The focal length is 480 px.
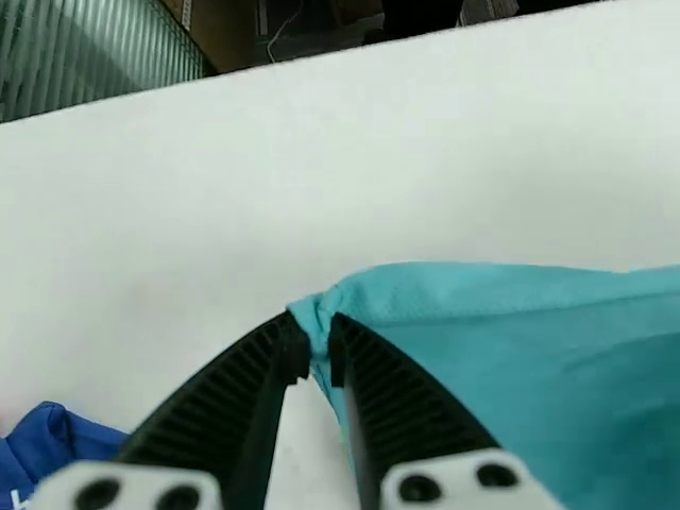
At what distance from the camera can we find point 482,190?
293mm

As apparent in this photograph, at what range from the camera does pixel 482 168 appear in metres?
0.297

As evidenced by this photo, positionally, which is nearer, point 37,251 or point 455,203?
point 455,203

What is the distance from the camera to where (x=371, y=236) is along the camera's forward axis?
0.977 ft

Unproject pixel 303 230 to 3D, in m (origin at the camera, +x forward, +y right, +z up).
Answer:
(0.308, -0.023, 0.015)

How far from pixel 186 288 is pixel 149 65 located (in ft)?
3.054

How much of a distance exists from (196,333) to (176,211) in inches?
3.41

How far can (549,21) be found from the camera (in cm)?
31.9

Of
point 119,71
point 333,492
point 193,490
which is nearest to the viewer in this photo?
point 193,490

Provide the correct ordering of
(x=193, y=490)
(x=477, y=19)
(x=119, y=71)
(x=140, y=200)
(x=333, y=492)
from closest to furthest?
1. (x=193, y=490)
2. (x=333, y=492)
3. (x=140, y=200)
4. (x=119, y=71)
5. (x=477, y=19)

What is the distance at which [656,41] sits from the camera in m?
0.302

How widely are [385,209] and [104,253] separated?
0.194 meters

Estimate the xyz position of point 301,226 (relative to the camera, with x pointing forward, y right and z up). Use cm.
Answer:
(30.9, -2.5, 1.7)

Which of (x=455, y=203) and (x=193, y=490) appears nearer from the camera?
(x=193, y=490)

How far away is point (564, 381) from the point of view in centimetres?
22.1

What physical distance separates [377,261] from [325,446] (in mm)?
109

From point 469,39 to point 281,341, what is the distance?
286 mm

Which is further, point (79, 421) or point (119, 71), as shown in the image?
point (119, 71)

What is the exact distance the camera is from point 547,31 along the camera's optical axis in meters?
0.318

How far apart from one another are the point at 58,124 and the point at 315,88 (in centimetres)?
20.4

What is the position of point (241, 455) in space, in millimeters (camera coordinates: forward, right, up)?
(86, -17, -36)

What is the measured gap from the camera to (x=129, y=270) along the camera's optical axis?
323mm

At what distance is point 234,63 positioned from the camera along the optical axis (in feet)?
4.622
